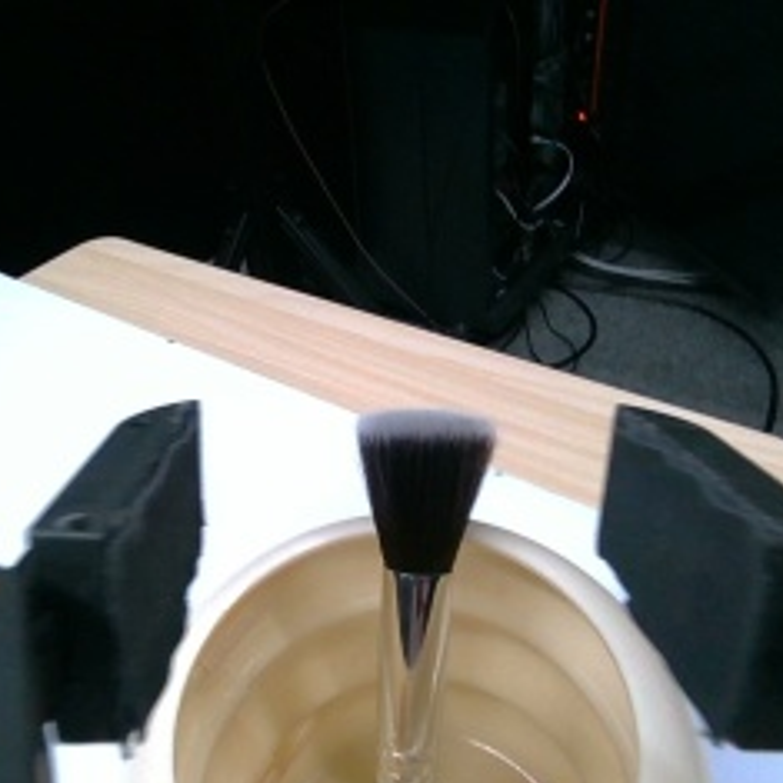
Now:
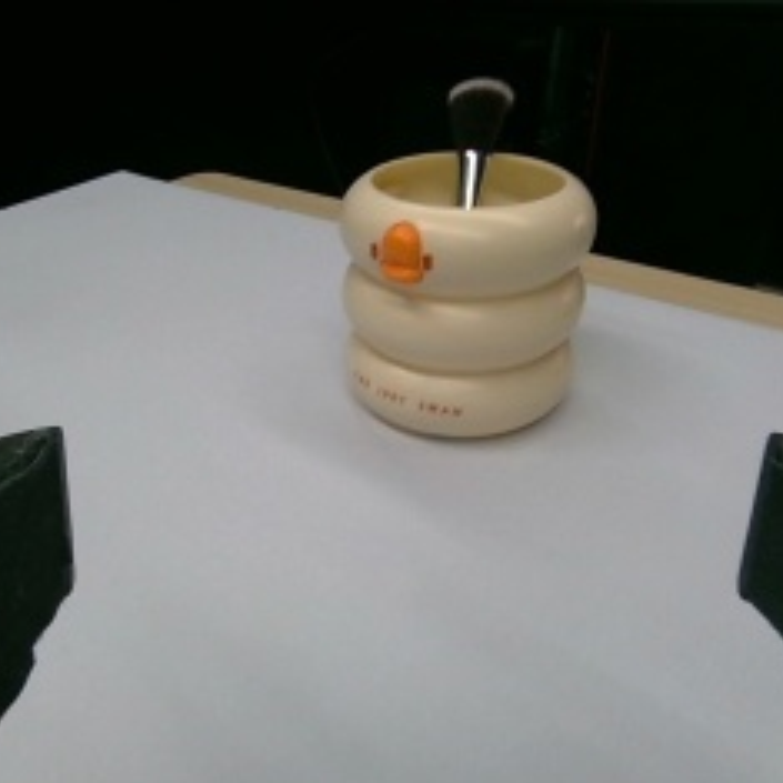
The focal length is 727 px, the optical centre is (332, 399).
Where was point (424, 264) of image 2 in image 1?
out of view
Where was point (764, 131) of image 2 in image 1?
out of view
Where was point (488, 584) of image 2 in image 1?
out of view
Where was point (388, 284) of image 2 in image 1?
out of view
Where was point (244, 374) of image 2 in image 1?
out of view
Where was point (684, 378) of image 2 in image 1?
out of view
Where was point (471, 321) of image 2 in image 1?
out of view
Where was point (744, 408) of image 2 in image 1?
out of view
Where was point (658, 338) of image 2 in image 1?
hidden
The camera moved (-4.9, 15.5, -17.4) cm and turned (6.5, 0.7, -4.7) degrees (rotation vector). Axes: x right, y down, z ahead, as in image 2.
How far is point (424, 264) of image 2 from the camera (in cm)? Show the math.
Match in image 1: out of view, so can't triangulate
Estimated depth ≈ 26.1 cm
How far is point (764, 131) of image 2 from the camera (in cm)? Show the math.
Match in image 1: out of view, so can't triangulate
Estimated depth ≈ 125.1 cm
